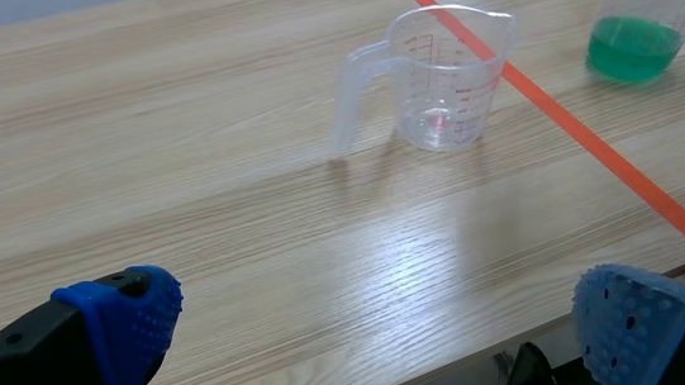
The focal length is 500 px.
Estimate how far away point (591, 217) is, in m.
0.362
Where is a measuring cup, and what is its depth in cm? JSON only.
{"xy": [445, 86], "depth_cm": 35.3}
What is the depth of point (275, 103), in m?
0.464
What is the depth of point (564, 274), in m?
0.333
